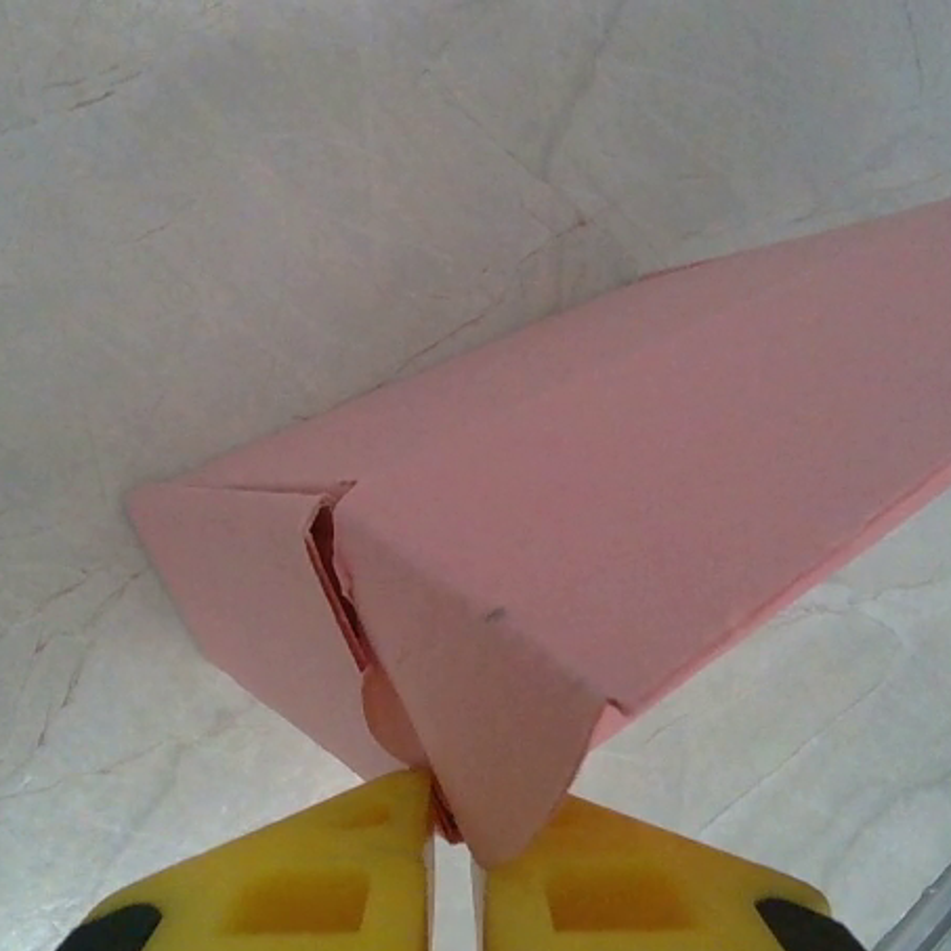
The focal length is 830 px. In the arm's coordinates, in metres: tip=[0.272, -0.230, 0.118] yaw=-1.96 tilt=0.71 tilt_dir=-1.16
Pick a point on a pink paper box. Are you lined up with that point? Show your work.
Pink paper box: pixel (479, 561)
Spot straight below the gripper: (210, 682)
Error right in the image ≈ -0.003 m
Error up in the image ≈ 0.029 m
Image right, in the arm's axes = (cos(yaw), sin(yaw)) = (cos(-1.96), sin(-1.96)) = (-0.379, -0.925)
Image up, in the arm's axes = (-sin(yaw), cos(yaw)) = (0.925, -0.379)
Move = error right * image right + error up * image up = -0.003 * (-0.379, -0.925) + 0.029 * (0.925, -0.379) = (0.028, -0.008) m
New position = tip + move = (0.272, -0.230) + (0.028, -0.008) = (0.300, -0.238) m
Length of the move = sqrt(0.028^2 + (-0.008)^2) = 0.029 m
Lined up (within 0.02 m)? 0.029 >= 0.02, so no
